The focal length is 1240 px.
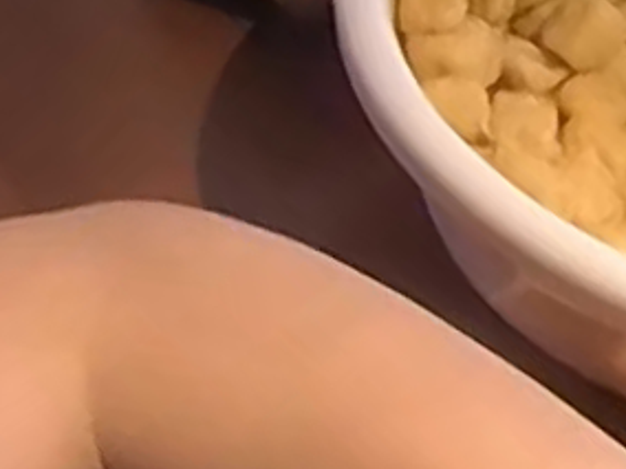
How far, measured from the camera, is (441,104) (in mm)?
496

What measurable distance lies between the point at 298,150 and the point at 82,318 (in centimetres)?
43.8

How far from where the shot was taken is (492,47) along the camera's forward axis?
523 mm

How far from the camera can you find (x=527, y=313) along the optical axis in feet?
1.567

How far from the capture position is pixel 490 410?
245mm

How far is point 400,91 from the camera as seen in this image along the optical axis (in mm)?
438

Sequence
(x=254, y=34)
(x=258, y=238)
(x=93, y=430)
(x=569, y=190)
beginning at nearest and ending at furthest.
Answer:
(x=93, y=430)
(x=258, y=238)
(x=569, y=190)
(x=254, y=34)

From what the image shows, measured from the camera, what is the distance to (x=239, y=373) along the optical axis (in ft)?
0.794

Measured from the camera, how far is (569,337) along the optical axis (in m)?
0.468

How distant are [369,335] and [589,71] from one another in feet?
1.073

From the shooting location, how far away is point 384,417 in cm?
24.0

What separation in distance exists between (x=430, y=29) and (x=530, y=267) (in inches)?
5.04

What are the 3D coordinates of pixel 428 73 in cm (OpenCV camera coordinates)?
(4.8, -6.6, 51.3)

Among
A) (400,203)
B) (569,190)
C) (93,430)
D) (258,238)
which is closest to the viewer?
(93,430)

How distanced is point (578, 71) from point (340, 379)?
1.103ft

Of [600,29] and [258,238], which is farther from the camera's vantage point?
[600,29]

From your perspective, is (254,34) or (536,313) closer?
(536,313)

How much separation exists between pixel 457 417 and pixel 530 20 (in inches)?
14.25

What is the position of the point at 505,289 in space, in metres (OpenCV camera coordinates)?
(0.072, 0.020, 0.472)

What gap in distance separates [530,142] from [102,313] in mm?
263

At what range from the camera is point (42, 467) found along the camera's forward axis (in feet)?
0.769

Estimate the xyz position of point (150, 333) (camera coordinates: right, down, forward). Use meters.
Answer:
(-0.032, 0.019, 0.244)

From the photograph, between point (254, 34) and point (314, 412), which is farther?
point (254, 34)
